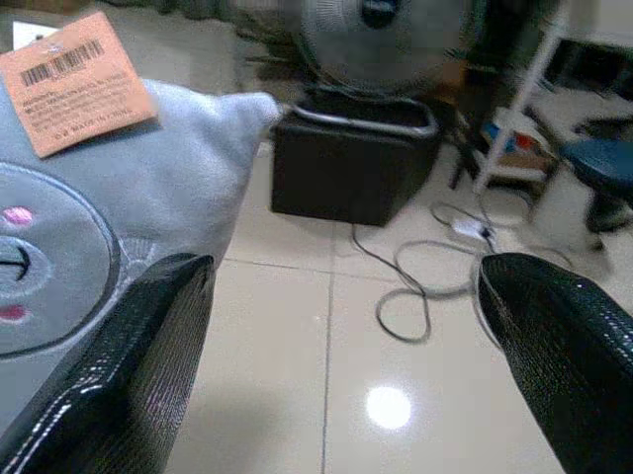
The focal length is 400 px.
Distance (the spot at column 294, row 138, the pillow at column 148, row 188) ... 0.91 m
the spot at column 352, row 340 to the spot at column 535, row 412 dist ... 0.89 m
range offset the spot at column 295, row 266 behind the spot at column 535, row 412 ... 1.01 m
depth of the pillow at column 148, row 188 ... 0.17 m
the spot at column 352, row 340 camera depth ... 0.95 m
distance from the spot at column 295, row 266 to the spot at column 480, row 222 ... 0.60 m
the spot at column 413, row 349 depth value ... 0.95 m
